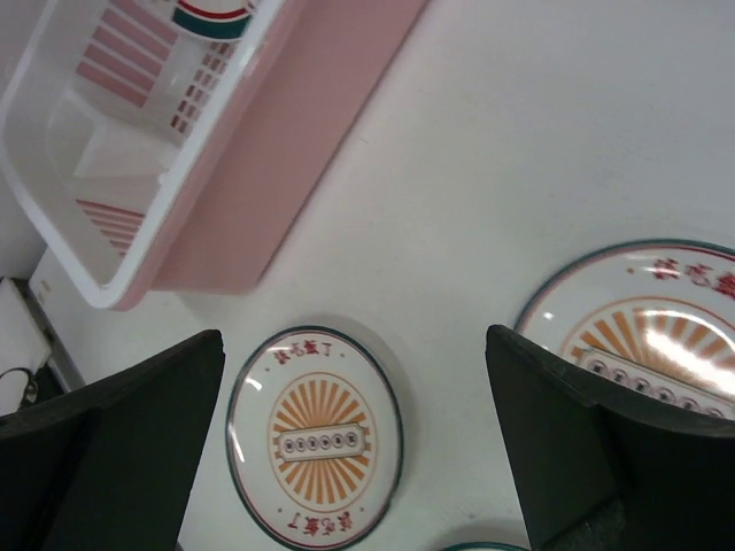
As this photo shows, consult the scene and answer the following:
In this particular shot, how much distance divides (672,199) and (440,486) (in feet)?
0.815

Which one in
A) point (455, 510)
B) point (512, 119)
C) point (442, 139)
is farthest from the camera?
point (442, 139)

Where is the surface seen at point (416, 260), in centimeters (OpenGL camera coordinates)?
(3.7, 1.5, -36.5)

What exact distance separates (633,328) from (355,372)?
201mm

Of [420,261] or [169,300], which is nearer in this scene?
[420,261]

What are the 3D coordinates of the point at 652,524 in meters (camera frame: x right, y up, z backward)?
(0.041, -0.036, -0.065)

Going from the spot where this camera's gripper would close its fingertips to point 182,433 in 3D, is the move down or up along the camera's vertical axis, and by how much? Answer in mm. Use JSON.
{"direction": "down", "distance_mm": 20}

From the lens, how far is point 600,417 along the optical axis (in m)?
0.077

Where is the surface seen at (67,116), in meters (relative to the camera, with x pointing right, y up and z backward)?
(-0.318, 0.171, -0.472)

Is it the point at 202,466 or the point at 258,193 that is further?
the point at 202,466

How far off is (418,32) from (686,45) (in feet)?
0.671

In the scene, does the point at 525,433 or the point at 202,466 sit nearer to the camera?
the point at 525,433

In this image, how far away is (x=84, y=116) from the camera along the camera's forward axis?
0.451 metres

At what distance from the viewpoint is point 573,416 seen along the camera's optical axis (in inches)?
3.37

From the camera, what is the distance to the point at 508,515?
30.1 cm

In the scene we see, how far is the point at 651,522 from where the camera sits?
0.213ft

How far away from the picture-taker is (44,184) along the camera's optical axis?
41.7 cm

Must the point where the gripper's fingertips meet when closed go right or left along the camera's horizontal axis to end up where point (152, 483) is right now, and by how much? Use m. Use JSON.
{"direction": "left", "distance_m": 0.043}

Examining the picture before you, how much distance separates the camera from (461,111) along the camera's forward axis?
0.367 metres

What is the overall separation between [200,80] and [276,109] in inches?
9.82

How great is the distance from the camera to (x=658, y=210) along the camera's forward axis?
28.8 centimetres

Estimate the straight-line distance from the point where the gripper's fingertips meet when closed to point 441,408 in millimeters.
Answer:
210

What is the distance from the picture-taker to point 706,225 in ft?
0.899

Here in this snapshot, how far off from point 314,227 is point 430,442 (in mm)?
212

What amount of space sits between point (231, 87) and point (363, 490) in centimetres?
30.2

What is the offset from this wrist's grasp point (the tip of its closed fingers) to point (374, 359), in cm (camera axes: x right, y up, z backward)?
(0.9, -4.4, -20.3)

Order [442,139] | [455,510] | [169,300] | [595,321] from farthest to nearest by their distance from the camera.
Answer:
1. [169,300]
2. [442,139]
3. [455,510]
4. [595,321]
